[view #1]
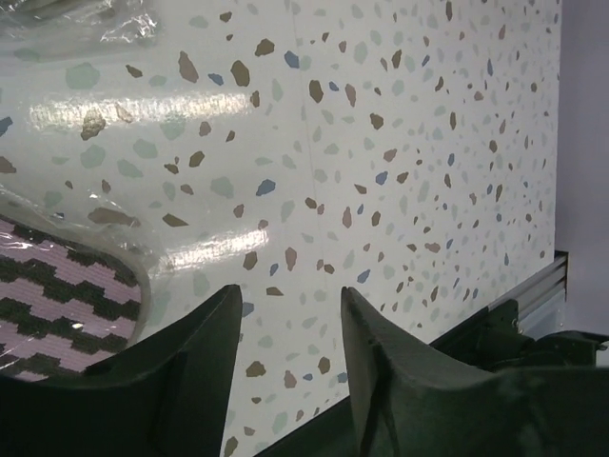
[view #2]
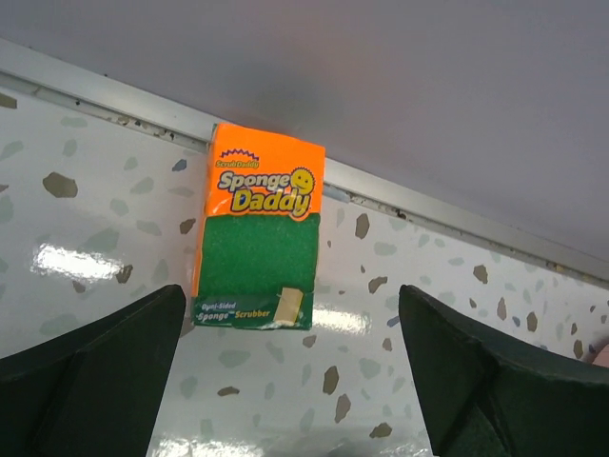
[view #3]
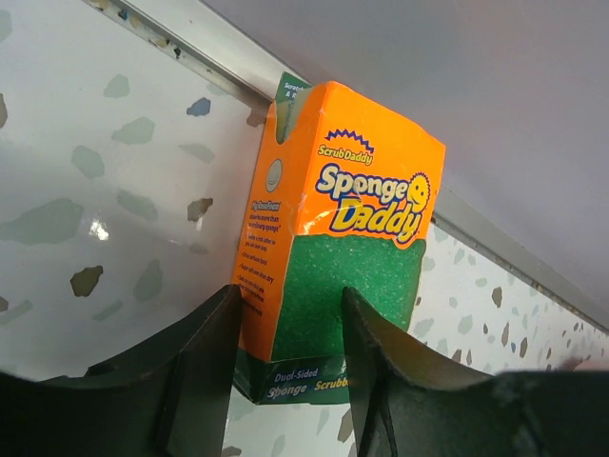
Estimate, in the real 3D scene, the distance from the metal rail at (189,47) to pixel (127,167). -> 5.4 cm
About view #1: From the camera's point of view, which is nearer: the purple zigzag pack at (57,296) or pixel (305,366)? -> the purple zigzag pack at (57,296)
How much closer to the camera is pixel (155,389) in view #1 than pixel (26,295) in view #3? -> 5.7 cm
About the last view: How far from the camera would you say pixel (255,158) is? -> 16.5 cm
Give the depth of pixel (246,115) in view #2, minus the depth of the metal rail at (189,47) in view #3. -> 9.9 cm
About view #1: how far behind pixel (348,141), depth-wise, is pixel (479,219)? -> 15.0 cm
